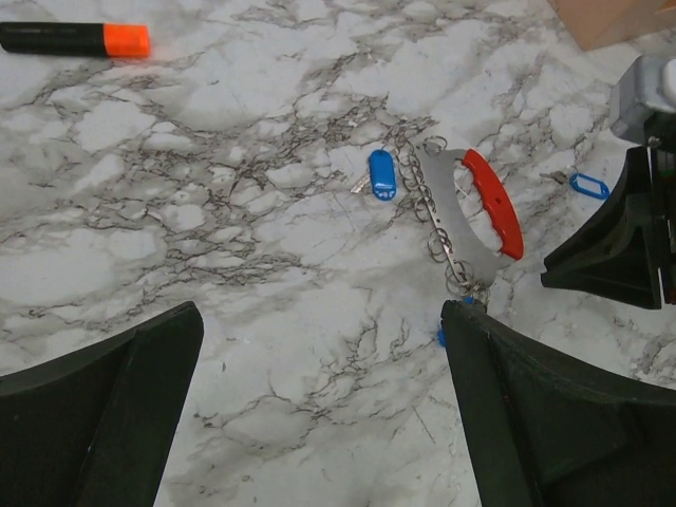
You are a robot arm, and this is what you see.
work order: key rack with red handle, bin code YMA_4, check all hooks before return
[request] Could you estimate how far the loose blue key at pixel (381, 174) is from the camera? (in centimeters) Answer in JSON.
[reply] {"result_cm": 37.0}
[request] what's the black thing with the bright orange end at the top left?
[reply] a highlighter or marker
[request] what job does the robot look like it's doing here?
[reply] handling or sorting tagged keys
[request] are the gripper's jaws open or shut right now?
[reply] open
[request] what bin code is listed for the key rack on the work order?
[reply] the bin code listed is YMA_4.
